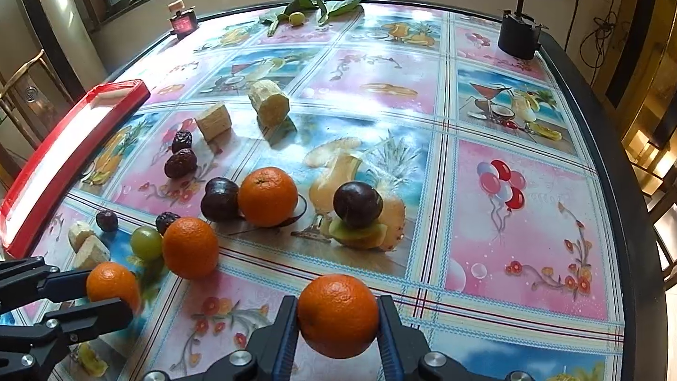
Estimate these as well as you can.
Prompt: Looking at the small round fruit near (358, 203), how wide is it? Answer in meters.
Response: ~0.025 meters

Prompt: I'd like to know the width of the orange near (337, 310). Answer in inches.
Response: ~1.2 inches

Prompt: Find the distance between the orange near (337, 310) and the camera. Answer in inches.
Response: ~3.9 inches

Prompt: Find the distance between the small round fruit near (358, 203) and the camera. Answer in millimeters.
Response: ~158 millimeters

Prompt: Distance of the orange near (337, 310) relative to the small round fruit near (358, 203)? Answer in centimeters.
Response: ~7.4 centimeters

